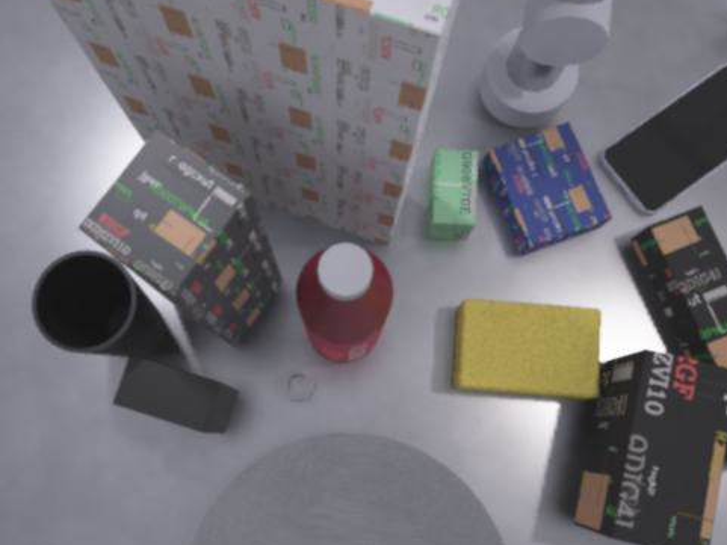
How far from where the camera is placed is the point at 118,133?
0.589 meters

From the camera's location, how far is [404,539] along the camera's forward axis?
0.510 metres

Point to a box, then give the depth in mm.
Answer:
(257, 29), 323 mm

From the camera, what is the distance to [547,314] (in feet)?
1.730

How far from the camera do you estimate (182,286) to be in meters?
0.350

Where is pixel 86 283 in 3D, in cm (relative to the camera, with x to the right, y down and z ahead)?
(-20.5, 0.8, 48.5)

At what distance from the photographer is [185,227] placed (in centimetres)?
35.5

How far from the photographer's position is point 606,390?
20.98 inches

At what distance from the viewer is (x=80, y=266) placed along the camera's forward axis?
1.512ft

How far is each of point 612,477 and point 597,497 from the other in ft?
0.085

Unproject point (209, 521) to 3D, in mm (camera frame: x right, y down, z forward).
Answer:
(-119, 192, 493)

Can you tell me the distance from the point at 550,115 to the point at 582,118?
3.7 cm

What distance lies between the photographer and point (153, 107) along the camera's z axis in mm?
455
